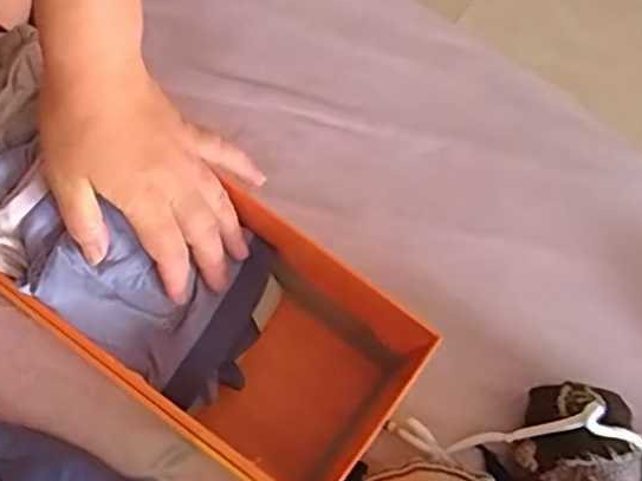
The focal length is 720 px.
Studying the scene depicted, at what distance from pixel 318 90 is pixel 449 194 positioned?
0.130m

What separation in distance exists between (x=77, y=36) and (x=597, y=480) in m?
0.401

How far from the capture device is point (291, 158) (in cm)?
56.3

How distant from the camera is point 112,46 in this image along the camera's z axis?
37.1 cm

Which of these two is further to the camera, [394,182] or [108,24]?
[394,182]

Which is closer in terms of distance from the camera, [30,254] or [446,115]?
[30,254]

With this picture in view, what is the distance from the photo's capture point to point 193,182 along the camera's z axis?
43.4cm

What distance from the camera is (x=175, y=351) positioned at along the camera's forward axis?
1.517 ft

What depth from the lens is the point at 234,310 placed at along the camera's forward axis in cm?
48.2

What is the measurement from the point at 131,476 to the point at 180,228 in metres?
0.180

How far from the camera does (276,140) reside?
1.853ft

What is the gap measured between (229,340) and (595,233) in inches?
11.73

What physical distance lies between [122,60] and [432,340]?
239mm

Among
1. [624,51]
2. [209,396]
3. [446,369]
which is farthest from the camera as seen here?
[624,51]

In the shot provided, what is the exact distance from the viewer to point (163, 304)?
45.3 cm

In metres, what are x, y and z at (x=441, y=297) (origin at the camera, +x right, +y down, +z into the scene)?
(0.086, 0.044, 0.569)

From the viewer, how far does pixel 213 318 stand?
1.556ft

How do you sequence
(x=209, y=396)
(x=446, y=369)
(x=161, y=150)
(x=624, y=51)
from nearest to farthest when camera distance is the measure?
1. (x=161, y=150)
2. (x=209, y=396)
3. (x=446, y=369)
4. (x=624, y=51)

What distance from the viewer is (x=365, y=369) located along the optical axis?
51.8 centimetres

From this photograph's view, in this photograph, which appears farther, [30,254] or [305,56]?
[305,56]

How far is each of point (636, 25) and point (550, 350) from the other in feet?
2.777

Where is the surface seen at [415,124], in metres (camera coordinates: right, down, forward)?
(0.069, -0.089, 0.609)

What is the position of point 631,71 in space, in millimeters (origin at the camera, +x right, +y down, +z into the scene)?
(443, -244, 1228)
